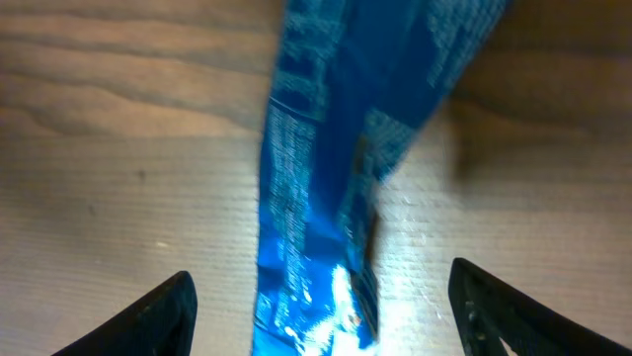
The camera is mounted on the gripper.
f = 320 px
[INFO] fingertip plane to the blue packet: 15 mm.
[INFO] Image-frame vertical shift to point the fingers at the blue packet: Up.
[INFO] the blue packet lateral side vs the fingertips: Right.
